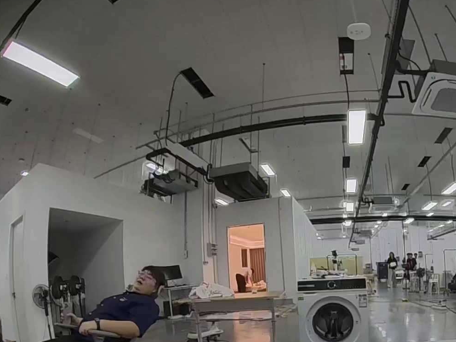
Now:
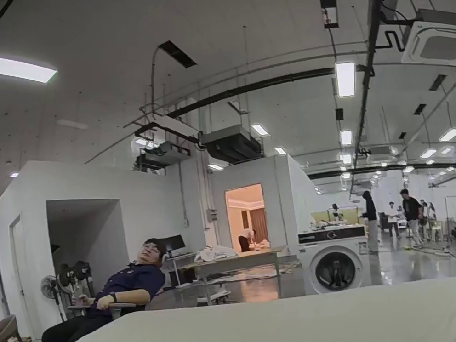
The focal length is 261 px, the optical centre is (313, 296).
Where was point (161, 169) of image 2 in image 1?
[167, 197]
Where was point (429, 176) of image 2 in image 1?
[428, 228]
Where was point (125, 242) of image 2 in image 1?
[122, 264]
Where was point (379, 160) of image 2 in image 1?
[381, 210]
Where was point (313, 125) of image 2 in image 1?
[320, 171]
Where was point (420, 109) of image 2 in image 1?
[424, 161]
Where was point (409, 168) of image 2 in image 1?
[409, 219]
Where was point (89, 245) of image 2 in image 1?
[87, 261]
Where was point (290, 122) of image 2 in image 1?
[298, 165]
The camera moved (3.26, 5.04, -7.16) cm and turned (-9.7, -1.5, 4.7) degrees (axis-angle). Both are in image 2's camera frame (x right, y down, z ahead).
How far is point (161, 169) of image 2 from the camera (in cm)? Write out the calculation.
Same point in image 1: (167, 197)
Lens distortion: too large to triangulate
Estimated depth ≈ 604.4 cm
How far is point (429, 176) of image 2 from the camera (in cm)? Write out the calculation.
Same point in image 1: (428, 228)
Lens distortion: too large to triangulate
Estimated depth ≈ 742.5 cm
